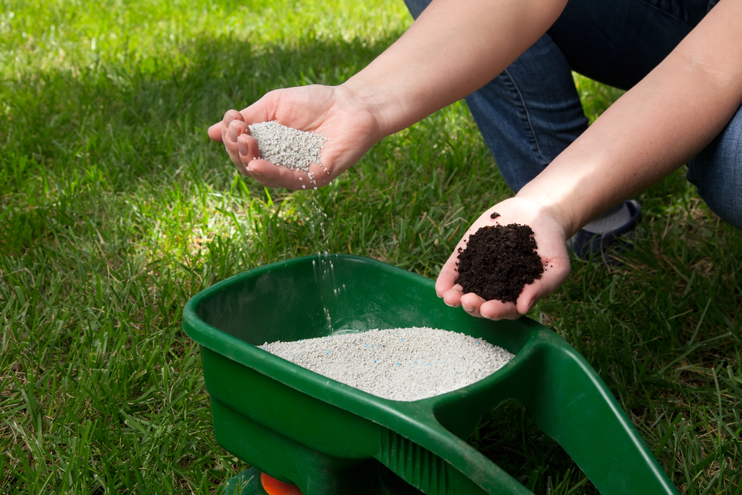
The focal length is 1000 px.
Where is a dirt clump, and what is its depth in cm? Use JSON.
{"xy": [499, 262], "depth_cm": 78.5}
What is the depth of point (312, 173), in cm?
86.4
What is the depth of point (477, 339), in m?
0.84
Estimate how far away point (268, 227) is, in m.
1.14
